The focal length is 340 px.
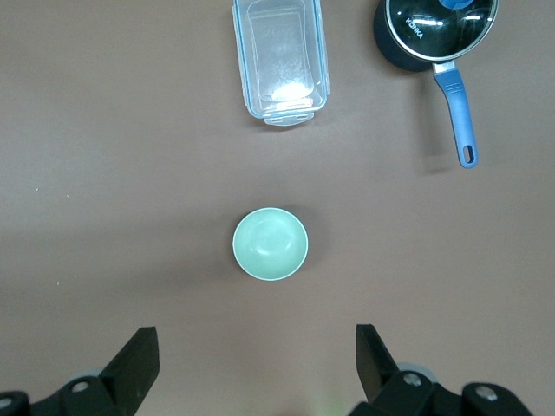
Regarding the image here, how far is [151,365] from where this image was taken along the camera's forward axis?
0.142m

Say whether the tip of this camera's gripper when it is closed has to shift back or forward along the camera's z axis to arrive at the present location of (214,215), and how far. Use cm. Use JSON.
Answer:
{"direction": "forward", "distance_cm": 47.3}

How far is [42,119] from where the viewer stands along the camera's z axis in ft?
2.004

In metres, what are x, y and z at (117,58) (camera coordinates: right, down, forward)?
(-0.290, -0.270, 0.595)

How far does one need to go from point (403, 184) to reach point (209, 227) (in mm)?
375

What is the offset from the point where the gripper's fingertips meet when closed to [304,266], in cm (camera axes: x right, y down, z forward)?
(5.9, 5.1, 48.6)

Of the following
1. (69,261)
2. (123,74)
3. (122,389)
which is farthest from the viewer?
(69,261)

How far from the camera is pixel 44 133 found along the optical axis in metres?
0.615

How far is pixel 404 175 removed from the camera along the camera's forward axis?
2.045 ft

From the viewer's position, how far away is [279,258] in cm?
63.5

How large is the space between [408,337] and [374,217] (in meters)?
0.258

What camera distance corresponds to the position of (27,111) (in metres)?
0.609

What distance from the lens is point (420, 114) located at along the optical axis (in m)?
0.608

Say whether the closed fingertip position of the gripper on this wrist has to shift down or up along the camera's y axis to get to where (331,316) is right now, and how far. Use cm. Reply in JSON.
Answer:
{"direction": "down", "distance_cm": 15.3}

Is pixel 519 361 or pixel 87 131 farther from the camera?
pixel 519 361

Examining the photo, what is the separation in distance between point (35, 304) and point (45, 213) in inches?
7.36

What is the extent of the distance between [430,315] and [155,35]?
73.6 cm

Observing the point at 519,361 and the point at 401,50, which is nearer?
the point at 401,50

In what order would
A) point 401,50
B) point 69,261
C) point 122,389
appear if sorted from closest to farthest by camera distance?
1. point 122,389
2. point 401,50
3. point 69,261

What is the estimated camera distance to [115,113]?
609 millimetres

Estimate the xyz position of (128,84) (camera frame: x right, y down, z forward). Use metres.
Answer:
(-0.272, -0.226, 0.602)

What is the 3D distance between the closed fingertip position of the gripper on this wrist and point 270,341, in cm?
54.9

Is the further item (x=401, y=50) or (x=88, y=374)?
(x=88, y=374)

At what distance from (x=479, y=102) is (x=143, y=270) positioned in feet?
2.312

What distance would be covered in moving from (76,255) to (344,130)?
565mm

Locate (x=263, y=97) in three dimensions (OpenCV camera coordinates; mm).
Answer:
(-29, -194, 582)

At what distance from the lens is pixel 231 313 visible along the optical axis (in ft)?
2.178
